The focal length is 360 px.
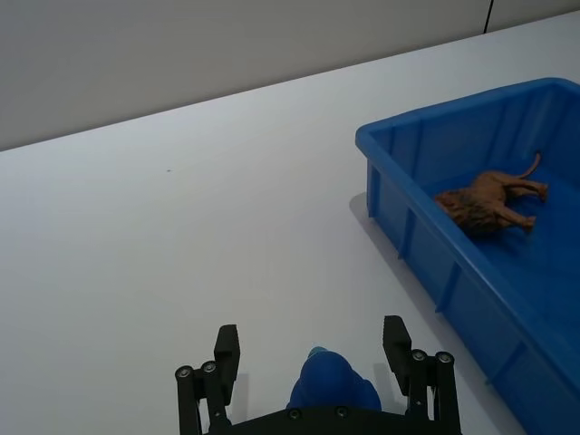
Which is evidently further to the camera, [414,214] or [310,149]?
[310,149]

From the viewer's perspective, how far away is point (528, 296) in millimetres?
216

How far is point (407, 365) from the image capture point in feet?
0.50

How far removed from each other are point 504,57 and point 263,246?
44.3 cm

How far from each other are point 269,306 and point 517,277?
15.9 cm

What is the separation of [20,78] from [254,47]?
26.4 cm

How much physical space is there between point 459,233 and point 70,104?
444mm

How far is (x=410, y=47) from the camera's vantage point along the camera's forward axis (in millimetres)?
527

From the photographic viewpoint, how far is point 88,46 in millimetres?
388

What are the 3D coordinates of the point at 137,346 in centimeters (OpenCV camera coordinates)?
(-9.4, 8.2, 21.6)

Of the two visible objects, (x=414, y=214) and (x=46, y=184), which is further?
(x=46, y=184)

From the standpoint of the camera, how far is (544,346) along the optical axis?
0.431 feet

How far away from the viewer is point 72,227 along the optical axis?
0.981 feet

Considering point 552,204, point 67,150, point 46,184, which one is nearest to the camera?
point 552,204

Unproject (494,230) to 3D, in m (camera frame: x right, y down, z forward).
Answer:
(0.136, 0.012, 0.237)

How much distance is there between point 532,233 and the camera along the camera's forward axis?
25.1 cm

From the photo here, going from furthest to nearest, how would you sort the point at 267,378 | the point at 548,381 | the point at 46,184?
the point at 46,184, the point at 267,378, the point at 548,381

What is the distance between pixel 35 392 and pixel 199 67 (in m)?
0.37

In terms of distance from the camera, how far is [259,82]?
1.585ft

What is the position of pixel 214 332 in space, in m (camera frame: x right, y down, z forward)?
(-0.048, 0.074, 0.221)

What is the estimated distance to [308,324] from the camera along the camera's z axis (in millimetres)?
221

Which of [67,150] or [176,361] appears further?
[67,150]

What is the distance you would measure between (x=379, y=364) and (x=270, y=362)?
62 millimetres
